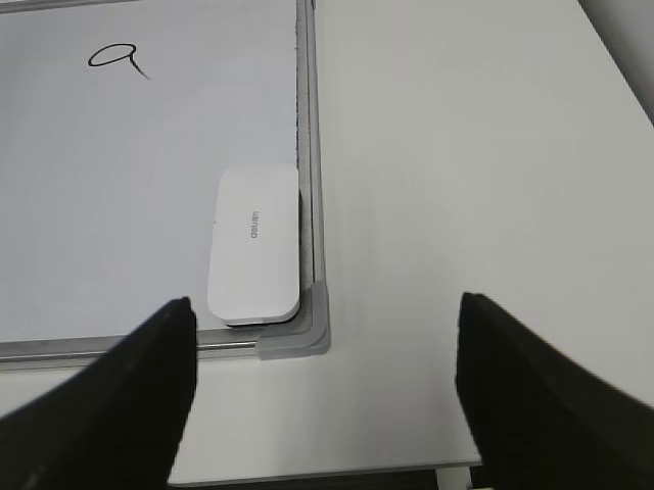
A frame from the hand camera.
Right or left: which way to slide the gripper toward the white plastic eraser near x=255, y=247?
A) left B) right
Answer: A
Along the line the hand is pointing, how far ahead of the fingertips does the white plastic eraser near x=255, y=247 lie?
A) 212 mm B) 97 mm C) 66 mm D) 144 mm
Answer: A
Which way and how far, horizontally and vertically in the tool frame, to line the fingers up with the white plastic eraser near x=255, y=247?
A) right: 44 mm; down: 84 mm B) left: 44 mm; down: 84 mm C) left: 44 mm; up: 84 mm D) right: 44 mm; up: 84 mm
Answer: B
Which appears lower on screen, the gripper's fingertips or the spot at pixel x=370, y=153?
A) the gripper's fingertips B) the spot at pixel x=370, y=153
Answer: A
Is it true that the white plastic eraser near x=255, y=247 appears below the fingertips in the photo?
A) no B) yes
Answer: A
